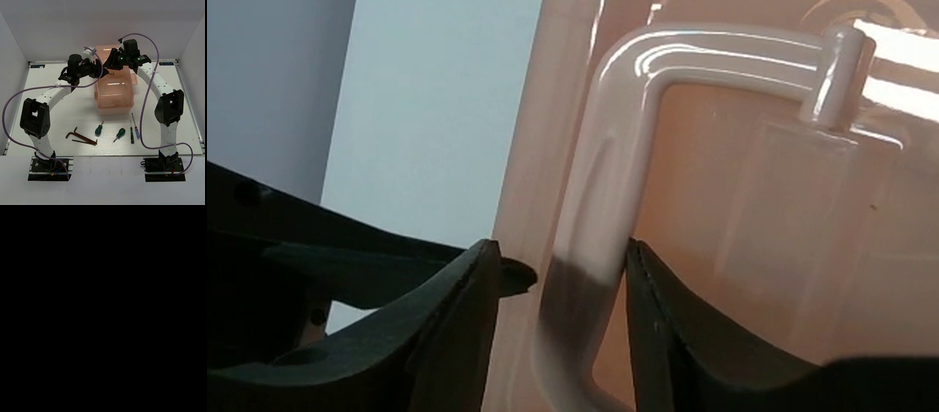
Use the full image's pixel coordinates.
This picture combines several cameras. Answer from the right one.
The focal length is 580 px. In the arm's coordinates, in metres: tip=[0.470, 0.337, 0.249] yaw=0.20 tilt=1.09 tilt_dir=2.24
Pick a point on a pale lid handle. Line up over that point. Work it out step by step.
Pale lid handle: pixel (601, 182)
Spot straight below the gripper: (578, 251)
Error right in the image ≈ 0.007 m
Error up in the image ≈ 0.019 m
Image right, in the arm's axes = (cos(yaw), sin(yaw)) = (cos(0.20), sin(0.20)) = (0.980, 0.199)
Image up, in the arm's axes = (-sin(yaw), cos(yaw)) = (-0.199, 0.980)
Move = error right × image right + error up × image up = 0.007 × (0.980, 0.199) + 0.019 × (-0.199, 0.980) = (0.003, 0.020) m
Goal = tip + move = (0.470, 0.337) + (0.003, 0.020) = (0.473, 0.357) m
Distance to move = √(0.003² + 0.020²) = 0.02022 m
Lined up already (within 0.02 m)? 0.02022 ≥ 0.02, so no
